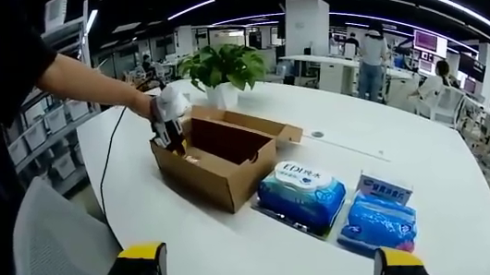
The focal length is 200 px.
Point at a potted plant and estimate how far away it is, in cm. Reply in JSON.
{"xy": [227, 67], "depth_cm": 71.3}
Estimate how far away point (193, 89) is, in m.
1.259
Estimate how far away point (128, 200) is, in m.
0.372
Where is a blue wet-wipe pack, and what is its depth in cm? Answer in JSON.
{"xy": [303, 194], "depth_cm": 31.4}
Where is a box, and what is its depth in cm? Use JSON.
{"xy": [231, 144], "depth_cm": 49.1}
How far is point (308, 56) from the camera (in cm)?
374.3
